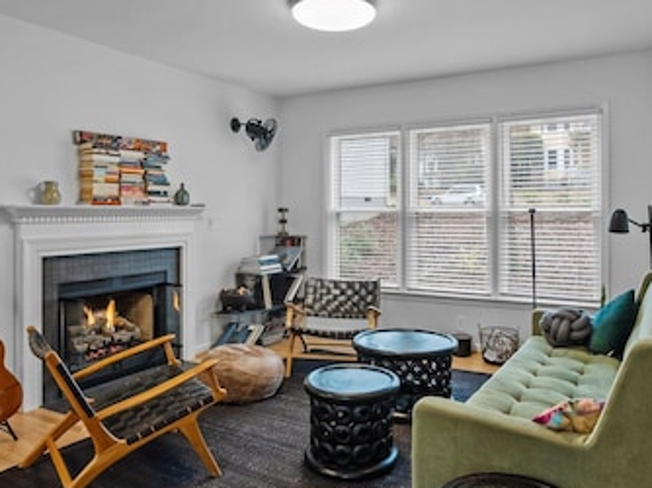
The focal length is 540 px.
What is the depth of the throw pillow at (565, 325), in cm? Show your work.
Endpoints: (539, 326), (592, 326)
Real size ≈ 30.2 cm
Apparent size = 592 − 539 = 53 px
Distance from the camera = focal length × real size / apparent size = 540 × 30.2 / 53 = 307.7 cm
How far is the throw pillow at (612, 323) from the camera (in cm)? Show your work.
Endpoints: (630, 288), (614, 357)
Real size ≈ 38.7 cm
Apparent size = √((630 − 614)² + (357 − 288)²) = 71 px
Distance from the camera = focal length × real size / apparent size = 540 × 38.7 / 71 = 294.3 cm
